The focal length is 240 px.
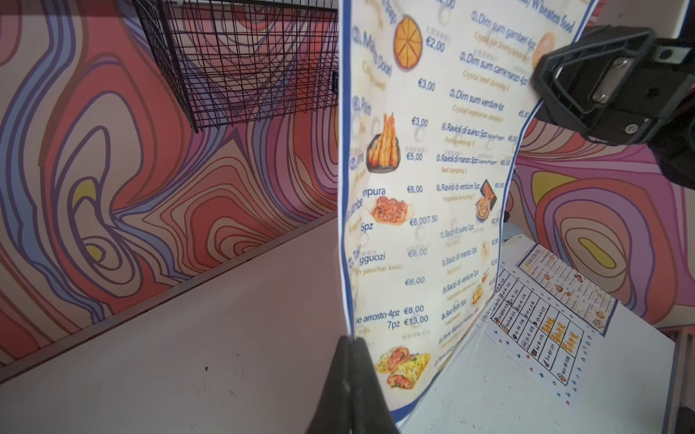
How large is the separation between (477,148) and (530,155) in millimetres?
677

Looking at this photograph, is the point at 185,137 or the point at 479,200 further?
the point at 185,137

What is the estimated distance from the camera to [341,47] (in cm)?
8.1

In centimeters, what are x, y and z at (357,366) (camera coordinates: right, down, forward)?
(0.3, 4.5, 7.6)

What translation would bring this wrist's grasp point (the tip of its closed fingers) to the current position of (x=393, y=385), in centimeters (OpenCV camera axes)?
(2.8, 5.3, 6.1)

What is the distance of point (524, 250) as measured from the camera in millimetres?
676

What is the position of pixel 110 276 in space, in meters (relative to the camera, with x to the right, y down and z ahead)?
(-0.411, 0.102, 0.418)

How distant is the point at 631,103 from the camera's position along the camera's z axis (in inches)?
7.18

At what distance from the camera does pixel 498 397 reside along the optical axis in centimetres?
42.9

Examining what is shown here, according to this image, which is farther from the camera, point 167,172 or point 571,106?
point 167,172

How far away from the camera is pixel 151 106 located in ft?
1.08

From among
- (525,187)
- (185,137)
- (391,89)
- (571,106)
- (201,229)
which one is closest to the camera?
(391,89)

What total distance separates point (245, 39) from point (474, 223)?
1.260 ft

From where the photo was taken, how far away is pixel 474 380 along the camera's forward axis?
0.44 m

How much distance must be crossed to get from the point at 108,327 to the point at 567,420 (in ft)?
2.72

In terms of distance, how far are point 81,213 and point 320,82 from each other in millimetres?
421

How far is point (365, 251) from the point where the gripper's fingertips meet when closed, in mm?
52

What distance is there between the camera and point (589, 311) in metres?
0.57

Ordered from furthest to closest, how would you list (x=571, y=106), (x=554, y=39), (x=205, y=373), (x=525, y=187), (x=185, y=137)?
(x=525, y=187) → (x=205, y=373) → (x=185, y=137) → (x=571, y=106) → (x=554, y=39)

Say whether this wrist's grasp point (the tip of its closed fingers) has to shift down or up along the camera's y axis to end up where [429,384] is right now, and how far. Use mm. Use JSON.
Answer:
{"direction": "down", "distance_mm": 67}

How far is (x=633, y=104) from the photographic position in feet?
0.60

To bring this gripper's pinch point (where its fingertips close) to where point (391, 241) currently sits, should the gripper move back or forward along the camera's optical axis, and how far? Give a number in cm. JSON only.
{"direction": "forward", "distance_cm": 4.9}

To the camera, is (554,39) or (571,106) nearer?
(554,39)

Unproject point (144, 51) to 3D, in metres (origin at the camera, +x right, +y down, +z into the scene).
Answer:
(-0.249, -0.185, 0.294)

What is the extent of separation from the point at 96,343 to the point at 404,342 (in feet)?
1.77

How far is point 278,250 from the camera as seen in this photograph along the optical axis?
579mm

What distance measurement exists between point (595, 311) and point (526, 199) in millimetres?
309
